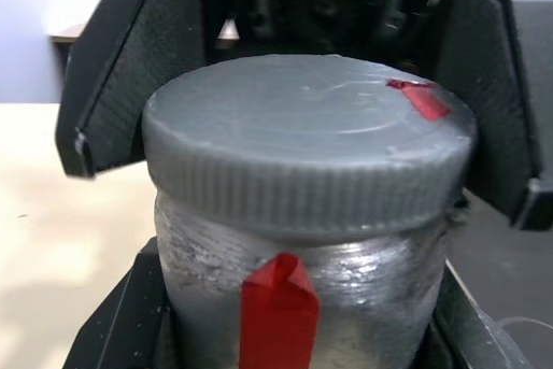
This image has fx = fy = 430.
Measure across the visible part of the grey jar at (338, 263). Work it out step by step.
True size ≈ 4.2 cm
Edge pixels: (160, 263), (444, 263)
Size in the image = 444 − 160 = 284 px
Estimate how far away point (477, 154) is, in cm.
6.1
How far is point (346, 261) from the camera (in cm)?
5.4
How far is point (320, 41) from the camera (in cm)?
11.3
